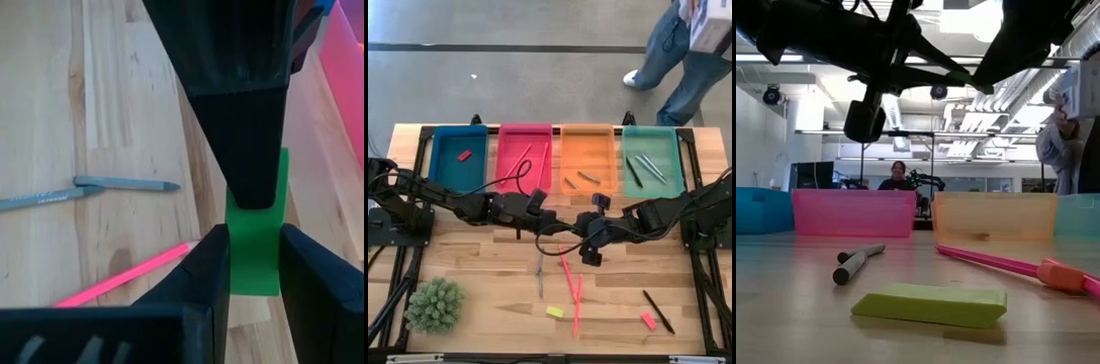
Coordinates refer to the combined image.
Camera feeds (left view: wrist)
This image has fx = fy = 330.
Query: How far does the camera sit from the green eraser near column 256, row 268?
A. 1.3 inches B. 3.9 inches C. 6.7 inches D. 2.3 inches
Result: B.
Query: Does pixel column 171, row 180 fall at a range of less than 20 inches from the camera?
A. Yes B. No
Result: A.
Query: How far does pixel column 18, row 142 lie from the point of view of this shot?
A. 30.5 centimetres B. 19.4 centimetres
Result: A.
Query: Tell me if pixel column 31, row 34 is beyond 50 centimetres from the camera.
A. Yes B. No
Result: B.
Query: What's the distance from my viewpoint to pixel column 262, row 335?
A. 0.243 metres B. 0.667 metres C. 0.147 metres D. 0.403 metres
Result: A.
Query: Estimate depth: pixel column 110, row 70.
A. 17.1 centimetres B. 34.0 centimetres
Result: B.
